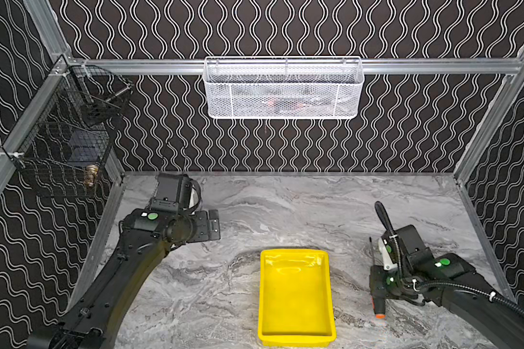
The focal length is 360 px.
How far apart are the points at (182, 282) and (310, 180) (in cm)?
53.6
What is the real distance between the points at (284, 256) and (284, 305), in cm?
14.2
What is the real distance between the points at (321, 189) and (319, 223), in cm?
14.7
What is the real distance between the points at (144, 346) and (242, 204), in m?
0.50
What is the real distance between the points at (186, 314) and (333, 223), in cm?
50.0
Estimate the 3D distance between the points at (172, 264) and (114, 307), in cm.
54.8
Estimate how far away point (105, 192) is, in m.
1.21
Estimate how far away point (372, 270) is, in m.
0.76
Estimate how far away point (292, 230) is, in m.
1.09
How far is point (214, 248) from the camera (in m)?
1.05
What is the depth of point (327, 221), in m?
1.11
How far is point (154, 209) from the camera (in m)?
0.64
